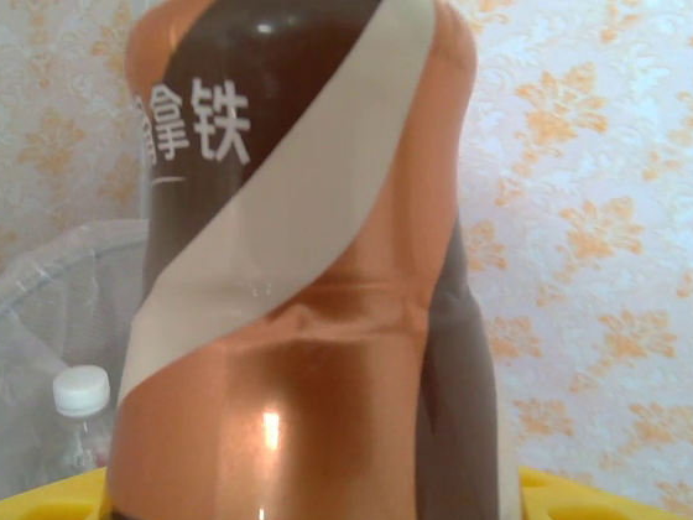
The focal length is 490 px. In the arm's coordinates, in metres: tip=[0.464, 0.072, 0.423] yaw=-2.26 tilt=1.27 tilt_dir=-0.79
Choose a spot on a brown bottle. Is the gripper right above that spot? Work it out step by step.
Brown bottle: at (308, 438)
Going straight down, the gripper lands at: (320, 478)
Gap right in the image ~ -0.013 m
Gap up in the image ~ -0.014 m (measured parallel to the ground, though from here the point appears above the landing spot)
Image right, in the arm's axes = (cos(yaw), sin(yaw)) = (cos(-2.26), sin(-2.26)) = (-0.636, -0.772)
Image up, in the arm's axes = (-sin(yaw), cos(yaw)) = (0.772, -0.636)
Move = gap right * image right + gap up * image up = -0.013 * (-0.636, -0.772) + (-0.014) * (0.772, -0.636) = (-0.003, 0.019) m
Target = tip + move = (0.464, 0.072) + (-0.003, 0.019) = (0.461, 0.091) m
Length of the move = sqrt((-0.003)**2 + 0.019**2) = 0.019 m
Lined up (within 0.02 m)? 0.019 < 0.02, so yes
